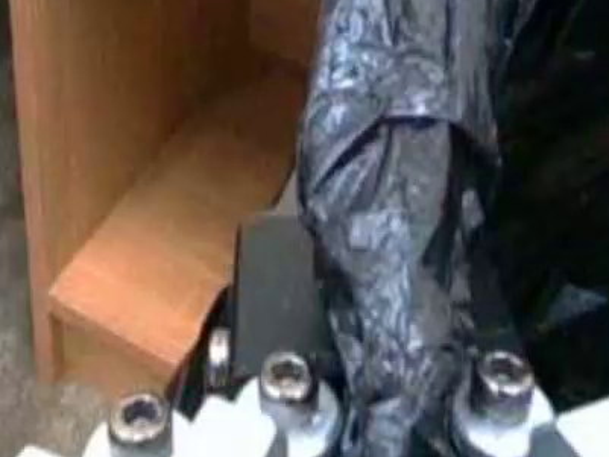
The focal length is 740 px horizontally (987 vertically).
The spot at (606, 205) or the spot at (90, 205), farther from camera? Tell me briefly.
The spot at (90, 205), it's more distant.
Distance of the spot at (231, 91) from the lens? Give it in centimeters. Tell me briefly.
The depth is 65.7 centimetres.
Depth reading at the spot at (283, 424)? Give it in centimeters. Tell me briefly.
The spot at (283, 424) sits about 9.4 centimetres away.
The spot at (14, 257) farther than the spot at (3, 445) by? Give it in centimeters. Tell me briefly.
The spot at (14, 257) sits 10.2 centimetres further back.
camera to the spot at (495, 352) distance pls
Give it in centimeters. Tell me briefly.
About 10.0 centimetres.
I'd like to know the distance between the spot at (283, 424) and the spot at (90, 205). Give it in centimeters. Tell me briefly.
Around 43.9 centimetres, point to point.
